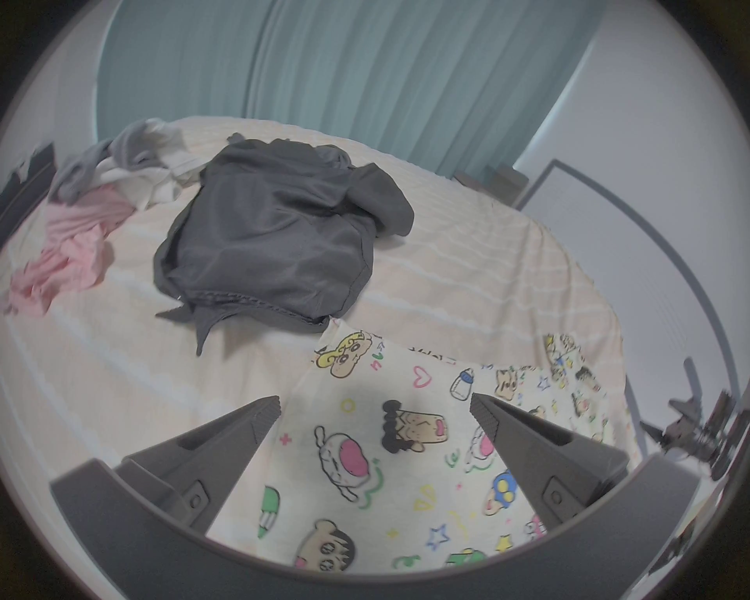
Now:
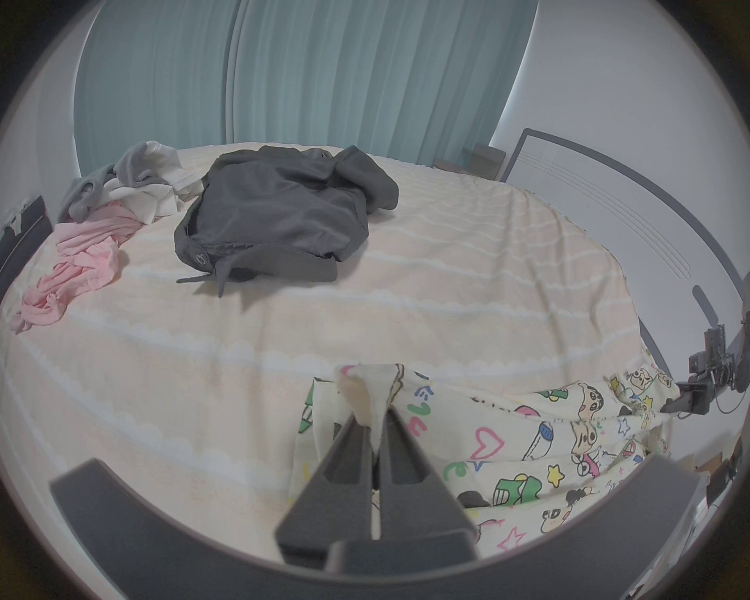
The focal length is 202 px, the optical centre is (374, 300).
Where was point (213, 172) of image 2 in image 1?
[214, 167]
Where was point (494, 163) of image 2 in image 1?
[515, 187]
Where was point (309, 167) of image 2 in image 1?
[315, 190]
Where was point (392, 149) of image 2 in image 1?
[415, 153]
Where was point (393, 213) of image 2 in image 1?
[404, 239]
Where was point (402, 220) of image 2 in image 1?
[412, 249]
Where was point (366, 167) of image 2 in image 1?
[383, 188]
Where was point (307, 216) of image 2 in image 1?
[302, 269]
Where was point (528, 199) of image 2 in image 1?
[543, 237]
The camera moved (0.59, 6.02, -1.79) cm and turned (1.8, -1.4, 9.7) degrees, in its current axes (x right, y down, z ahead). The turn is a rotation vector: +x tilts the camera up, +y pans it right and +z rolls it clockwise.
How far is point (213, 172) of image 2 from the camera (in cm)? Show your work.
Same point in image 1: (214, 167)
Lens distortion: too large to triangulate
Depth by eye ~ 21.2 cm
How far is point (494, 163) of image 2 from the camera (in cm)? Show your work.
Same point in image 1: (515, 187)
Lens distortion: too large to triangulate
Depth by eye ~ 100.8 cm
